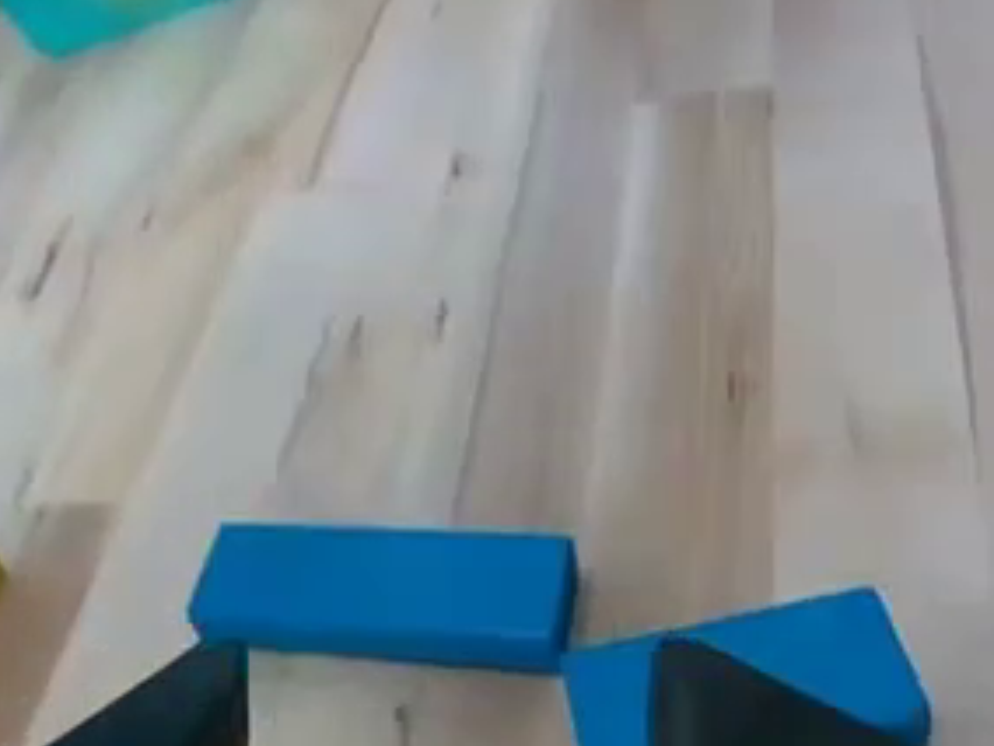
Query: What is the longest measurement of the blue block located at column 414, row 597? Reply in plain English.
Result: Along its longest axis, the blue block located at column 414, row 597 measures 9.1 centimeters.
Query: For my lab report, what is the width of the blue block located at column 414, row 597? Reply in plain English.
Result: Edge to edge, the blue block located at column 414, row 597 spans 3.1 centimeters.
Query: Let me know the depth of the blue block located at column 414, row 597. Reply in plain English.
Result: In camera coordinates, the blue block located at column 414, row 597 has a depth of 25.9 centimeters.
